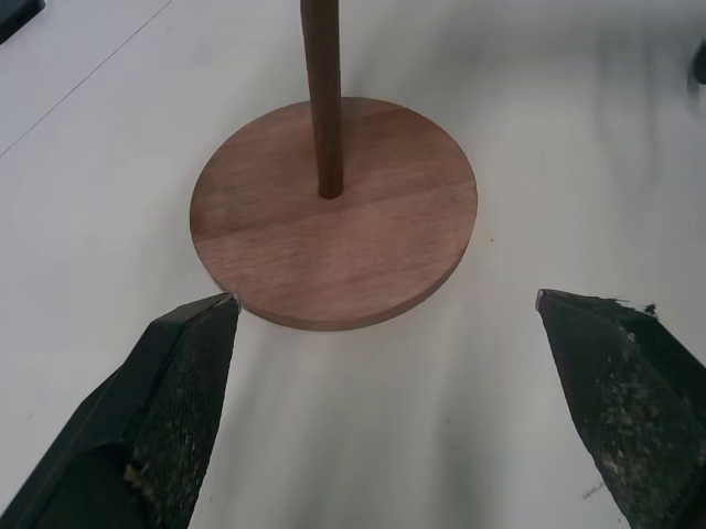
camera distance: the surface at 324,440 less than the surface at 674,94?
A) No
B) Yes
B
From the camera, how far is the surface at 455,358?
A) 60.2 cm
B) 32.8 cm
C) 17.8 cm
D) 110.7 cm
C
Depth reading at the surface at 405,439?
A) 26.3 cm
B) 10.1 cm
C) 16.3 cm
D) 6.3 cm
C
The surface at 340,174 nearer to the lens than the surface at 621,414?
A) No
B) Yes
A
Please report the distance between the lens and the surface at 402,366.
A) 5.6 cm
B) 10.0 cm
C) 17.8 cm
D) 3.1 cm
C
